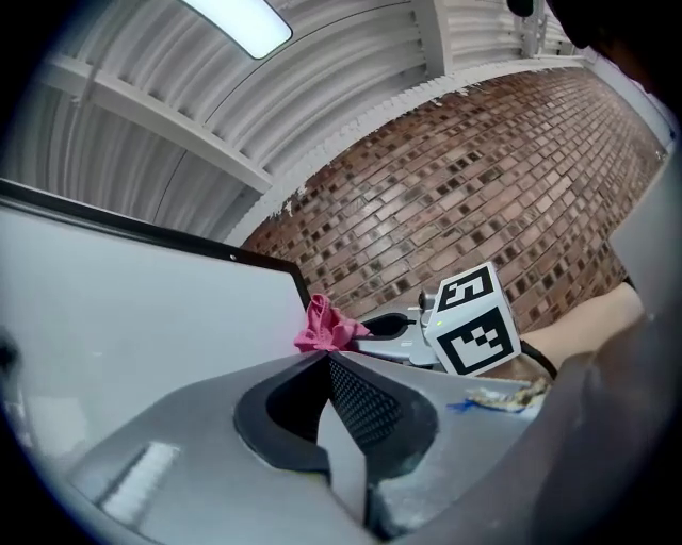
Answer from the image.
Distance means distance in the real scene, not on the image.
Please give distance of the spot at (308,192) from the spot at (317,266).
433 millimetres
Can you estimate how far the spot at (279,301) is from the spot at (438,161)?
801 millimetres
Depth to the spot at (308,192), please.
825 millimetres
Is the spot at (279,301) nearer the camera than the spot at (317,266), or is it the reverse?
the spot at (279,301)
